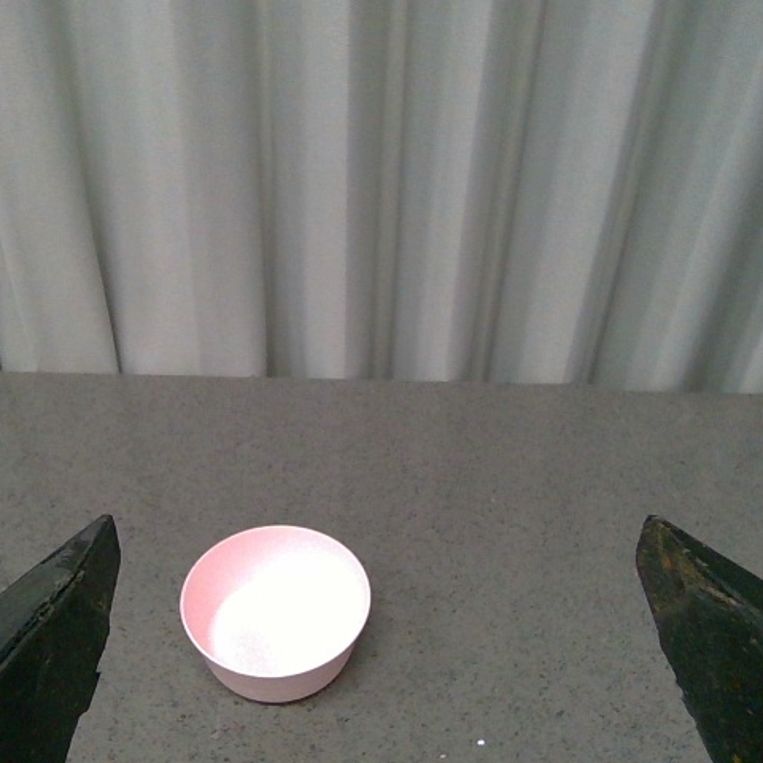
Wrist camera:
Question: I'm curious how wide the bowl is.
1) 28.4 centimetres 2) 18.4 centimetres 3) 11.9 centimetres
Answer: 3)

